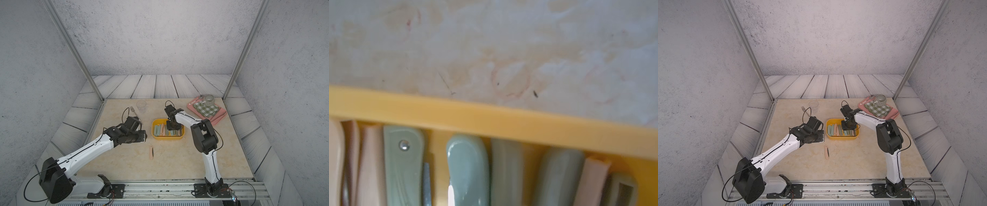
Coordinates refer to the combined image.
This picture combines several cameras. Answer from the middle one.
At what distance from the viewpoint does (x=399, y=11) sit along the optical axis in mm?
97

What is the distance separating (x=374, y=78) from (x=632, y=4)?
0.450ft

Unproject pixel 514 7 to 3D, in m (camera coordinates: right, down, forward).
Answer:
(0.010, -0.044, 0.096)

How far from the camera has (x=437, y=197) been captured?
100 mm

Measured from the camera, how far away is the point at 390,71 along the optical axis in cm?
10.0

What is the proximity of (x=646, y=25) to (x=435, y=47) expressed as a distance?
0.106m

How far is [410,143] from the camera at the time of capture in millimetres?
88

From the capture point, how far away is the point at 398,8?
3.82 inches

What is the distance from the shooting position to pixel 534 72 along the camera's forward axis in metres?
0.099

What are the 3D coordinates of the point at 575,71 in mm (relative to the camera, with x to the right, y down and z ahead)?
(42, -15, 98)

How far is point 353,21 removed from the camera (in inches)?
3.87

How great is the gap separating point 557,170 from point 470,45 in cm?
7.4

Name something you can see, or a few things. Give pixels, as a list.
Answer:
- storage box (484, 114)

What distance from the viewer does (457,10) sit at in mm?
96

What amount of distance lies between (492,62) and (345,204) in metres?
0.102
